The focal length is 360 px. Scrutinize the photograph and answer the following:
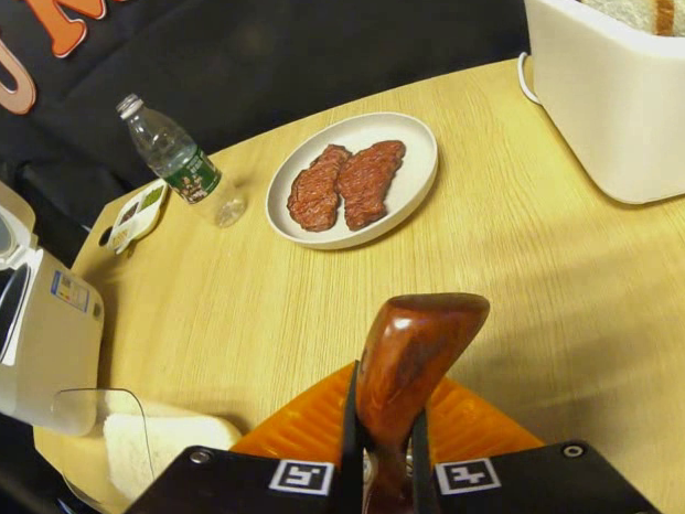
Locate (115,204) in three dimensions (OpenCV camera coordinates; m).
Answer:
(-0.610, -0.132, 0.788)

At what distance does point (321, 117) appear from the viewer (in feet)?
1.752

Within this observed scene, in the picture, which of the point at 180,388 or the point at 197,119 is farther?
the point at 197,119

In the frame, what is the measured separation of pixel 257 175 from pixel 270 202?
0.438 ft

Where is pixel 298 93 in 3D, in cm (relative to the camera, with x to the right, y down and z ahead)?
(-8.5, -32.2, 55.6)

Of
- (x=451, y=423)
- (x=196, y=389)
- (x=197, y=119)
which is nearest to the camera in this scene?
(x=451, y=423)

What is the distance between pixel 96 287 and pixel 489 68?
0.820 meters

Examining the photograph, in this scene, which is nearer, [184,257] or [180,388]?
[180,388]

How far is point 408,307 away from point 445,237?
0.223 meters

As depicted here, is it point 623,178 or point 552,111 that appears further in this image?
point 552,111

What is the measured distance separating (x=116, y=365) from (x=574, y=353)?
0.534 m

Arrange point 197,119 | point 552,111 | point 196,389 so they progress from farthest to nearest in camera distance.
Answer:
1. point 197,119
2. point 196,389
3. point 552,111

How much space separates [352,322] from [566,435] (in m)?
0.196

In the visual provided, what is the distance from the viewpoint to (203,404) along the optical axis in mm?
311

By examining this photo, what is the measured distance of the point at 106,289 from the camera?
539mm

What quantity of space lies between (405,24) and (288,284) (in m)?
0.460

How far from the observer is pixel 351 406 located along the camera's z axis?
0.114m

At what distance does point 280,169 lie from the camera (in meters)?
0.429

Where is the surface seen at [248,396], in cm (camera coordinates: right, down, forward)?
(-8.8, 14.7, 29.5)

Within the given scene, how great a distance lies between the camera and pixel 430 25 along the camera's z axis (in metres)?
0.418

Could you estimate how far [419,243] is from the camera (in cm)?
30.8

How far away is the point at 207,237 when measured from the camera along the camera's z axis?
0.471 m

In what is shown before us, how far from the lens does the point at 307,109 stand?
0.587 m
